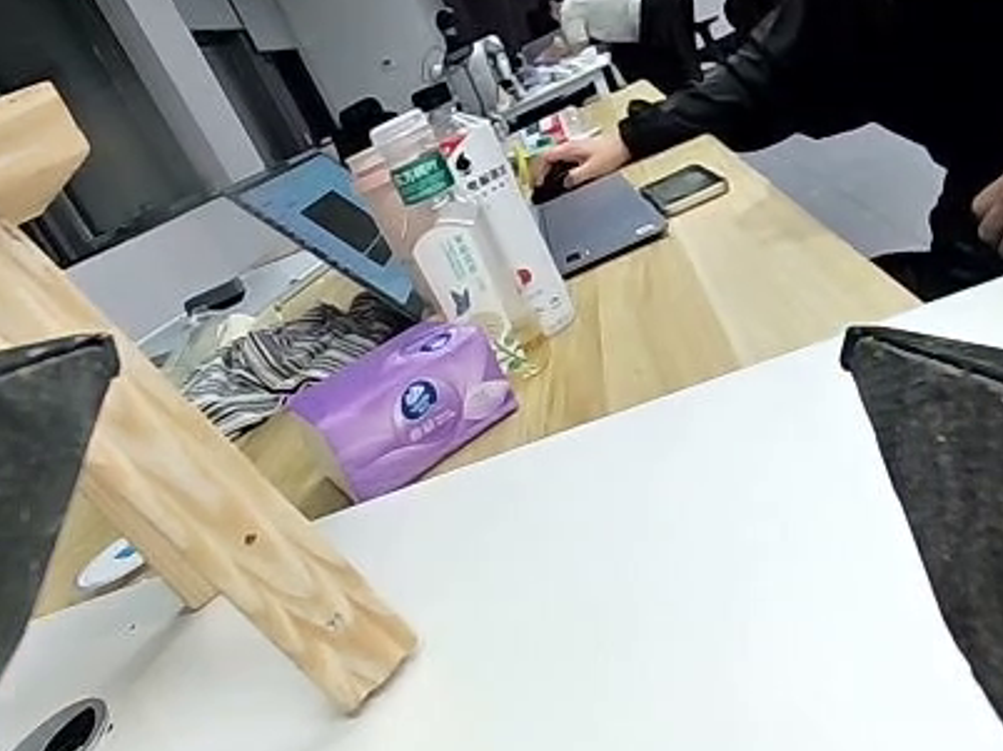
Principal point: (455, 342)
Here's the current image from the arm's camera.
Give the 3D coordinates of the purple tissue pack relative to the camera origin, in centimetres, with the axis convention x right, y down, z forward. (-2.5, 4.3, 47.7)
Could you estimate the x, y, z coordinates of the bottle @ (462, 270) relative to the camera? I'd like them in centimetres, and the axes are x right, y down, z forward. (-0.5, -3.7, 53.6)
